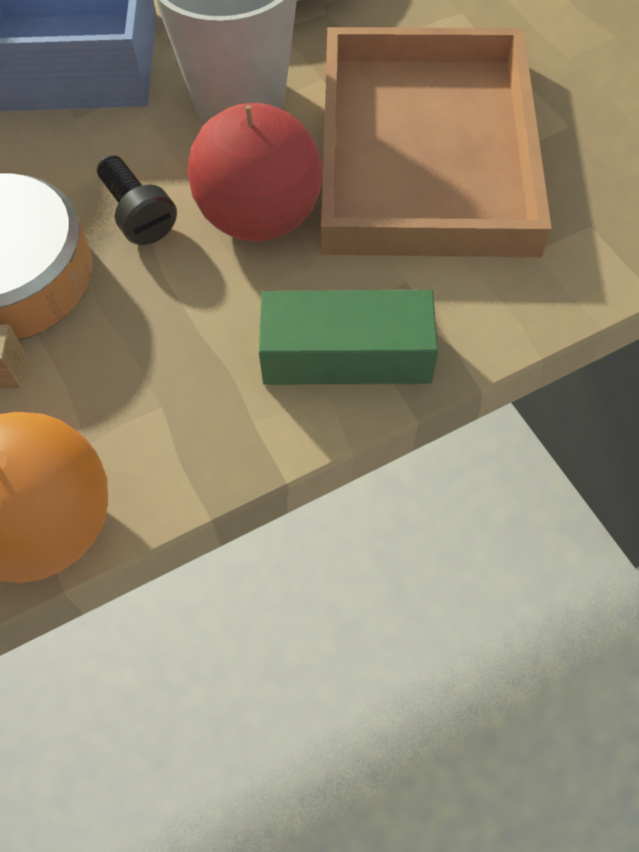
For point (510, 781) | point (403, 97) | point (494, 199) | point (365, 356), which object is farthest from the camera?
point (510, 781)

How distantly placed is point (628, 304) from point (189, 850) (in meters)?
0.854

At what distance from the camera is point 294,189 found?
0.397 metres

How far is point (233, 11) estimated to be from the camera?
47.2 cm

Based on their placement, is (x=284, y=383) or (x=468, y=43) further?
(x=468, y=43)

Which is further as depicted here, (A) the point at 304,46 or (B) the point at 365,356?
(A) the point at 304,46

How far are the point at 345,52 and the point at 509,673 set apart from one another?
2.706 ft

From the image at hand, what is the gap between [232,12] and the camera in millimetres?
473

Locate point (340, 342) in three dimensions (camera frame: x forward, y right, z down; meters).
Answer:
(0.373, 0.009, -0.037)

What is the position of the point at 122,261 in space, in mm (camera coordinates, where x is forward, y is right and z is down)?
(433, -102, -85)

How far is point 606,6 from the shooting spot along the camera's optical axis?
527 mm

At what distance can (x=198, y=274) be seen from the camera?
0.428 meters

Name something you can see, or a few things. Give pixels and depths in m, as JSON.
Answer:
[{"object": "bolt", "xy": [137, 203], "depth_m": 0.412}, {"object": "block", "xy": [348, 337], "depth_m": 0.374}]

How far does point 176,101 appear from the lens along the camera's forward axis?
0.490m

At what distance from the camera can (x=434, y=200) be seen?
0.446m

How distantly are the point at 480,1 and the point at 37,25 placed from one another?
0.279 m

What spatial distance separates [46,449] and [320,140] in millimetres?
255

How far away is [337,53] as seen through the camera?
0.491m
